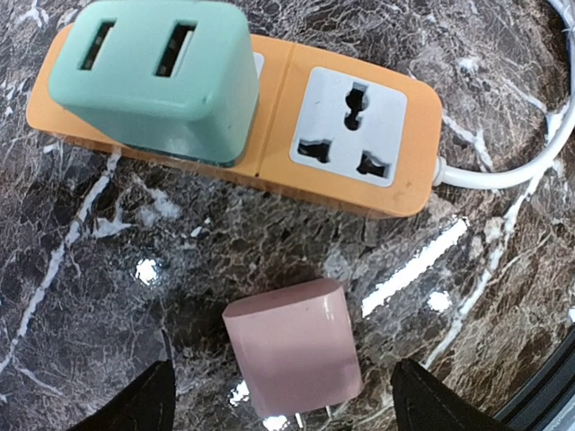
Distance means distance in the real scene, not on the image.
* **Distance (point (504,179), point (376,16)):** 10 cm
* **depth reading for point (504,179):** 11 cm
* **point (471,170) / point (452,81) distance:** 4 cm
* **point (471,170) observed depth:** 12 cm
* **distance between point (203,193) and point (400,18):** 13 cm
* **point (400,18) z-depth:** 13 cm
